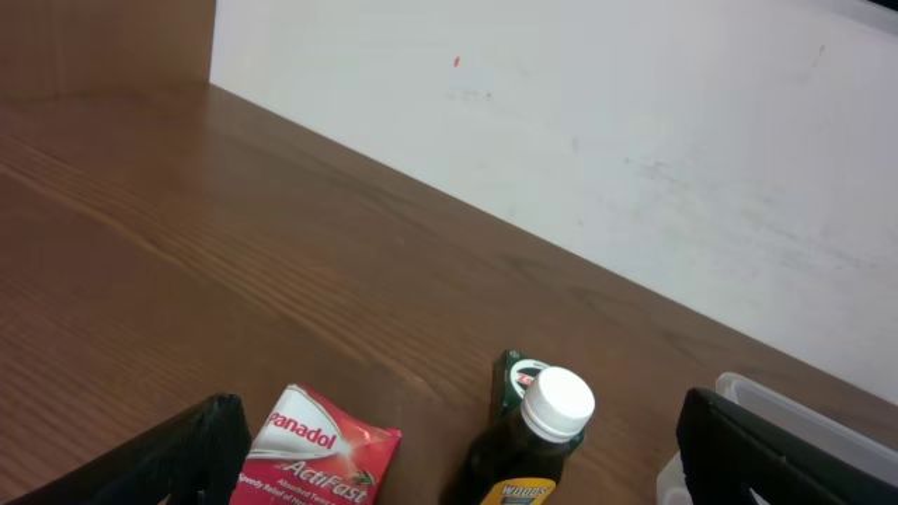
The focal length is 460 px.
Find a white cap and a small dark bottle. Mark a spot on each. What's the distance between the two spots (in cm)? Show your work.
White cap: at (559, 401), depth ≈ 20.4 cm
Small dark bottle: at (510, 474), depth ≈ 21.7 cm
Offset in the image plane ≈ 4.4 cm
Depth offset = 21.7 - 20.4 = 1.3 cm
Distance = sqrt(offset in the image plane^2 + depth offset^2) = sqrt(4.4^2 + 1.3^2) = 4.6 cm
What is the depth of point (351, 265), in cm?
42.3
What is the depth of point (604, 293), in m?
0.552
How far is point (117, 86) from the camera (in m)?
0.548
